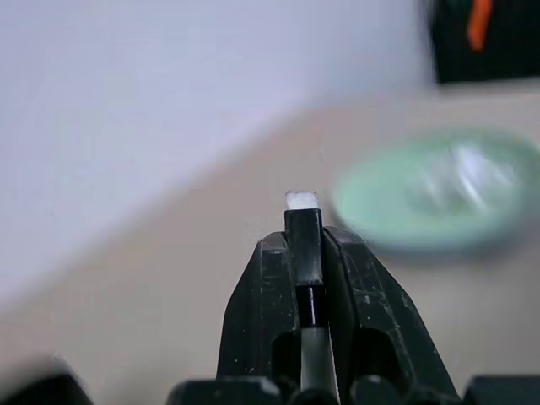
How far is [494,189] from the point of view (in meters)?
0.311

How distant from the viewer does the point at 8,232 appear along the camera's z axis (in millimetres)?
496

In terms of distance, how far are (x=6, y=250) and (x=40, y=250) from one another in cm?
4.3

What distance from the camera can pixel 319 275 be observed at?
0.085 meters

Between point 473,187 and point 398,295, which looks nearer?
point 398,295

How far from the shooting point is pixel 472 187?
1.058ft

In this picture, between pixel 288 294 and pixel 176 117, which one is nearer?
pixel 288 294

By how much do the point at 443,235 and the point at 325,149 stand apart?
0.953 ft

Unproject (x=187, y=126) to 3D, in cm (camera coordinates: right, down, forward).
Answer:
(-16.2, -15.4, 65.3)

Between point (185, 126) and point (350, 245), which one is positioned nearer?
point (350, 245)

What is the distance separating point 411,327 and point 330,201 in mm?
348

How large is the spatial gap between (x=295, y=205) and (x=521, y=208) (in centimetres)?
28.0

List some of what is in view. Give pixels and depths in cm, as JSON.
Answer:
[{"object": "marker", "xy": [304, 245], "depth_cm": 9.0}]

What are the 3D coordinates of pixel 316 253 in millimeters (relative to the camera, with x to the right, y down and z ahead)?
(12, 13, 89)

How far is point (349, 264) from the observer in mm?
75

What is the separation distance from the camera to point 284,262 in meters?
0.077

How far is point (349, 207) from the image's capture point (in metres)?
0.367

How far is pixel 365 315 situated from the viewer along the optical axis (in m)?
0.063
